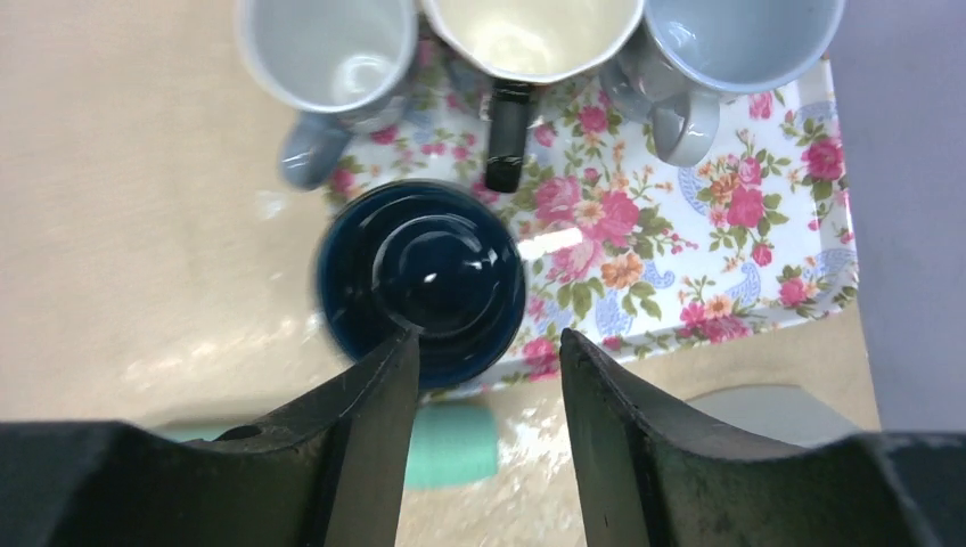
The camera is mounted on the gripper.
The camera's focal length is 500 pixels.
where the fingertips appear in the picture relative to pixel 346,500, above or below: above
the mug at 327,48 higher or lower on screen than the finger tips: higher
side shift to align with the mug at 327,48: left by 79 mm
